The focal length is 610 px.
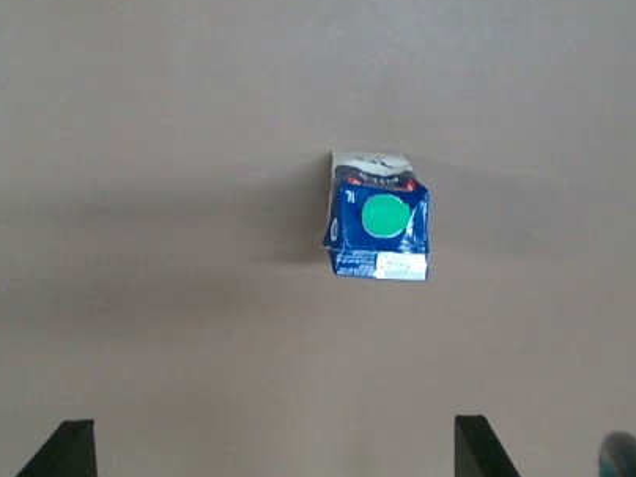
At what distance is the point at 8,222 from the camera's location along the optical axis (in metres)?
0.65

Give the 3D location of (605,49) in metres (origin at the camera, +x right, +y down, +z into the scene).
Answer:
(0.302, -0.199, 0.627)

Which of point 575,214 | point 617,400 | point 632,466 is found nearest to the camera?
point 632,466

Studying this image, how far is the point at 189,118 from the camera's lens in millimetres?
630

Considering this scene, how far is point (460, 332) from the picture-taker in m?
0.69

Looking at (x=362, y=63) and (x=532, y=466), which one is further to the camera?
(x=532, y=466)

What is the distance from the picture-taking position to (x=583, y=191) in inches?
26.02

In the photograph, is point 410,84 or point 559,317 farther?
point 559,317

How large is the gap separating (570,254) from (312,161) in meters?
0.30

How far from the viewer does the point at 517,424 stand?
719mm

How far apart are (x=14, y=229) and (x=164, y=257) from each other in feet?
0.53

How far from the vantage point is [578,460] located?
732mm

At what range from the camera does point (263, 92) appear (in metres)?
0.63

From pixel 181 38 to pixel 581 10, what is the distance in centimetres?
41.4

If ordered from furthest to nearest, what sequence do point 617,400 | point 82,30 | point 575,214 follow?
point 617,400 → point 575,214 → point 82,30

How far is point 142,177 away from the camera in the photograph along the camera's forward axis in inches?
25.25

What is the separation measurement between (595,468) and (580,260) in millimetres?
258

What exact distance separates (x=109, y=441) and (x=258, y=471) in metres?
0.17

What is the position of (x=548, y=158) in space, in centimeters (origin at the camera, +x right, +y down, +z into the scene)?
(24.8, -8.7, 65.2)

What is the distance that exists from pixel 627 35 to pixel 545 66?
92 mm

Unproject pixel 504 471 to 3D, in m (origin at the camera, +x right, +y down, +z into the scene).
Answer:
(0.037, 0.046, 0.122)

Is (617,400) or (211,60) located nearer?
(211,60)

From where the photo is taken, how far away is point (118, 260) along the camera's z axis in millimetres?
661
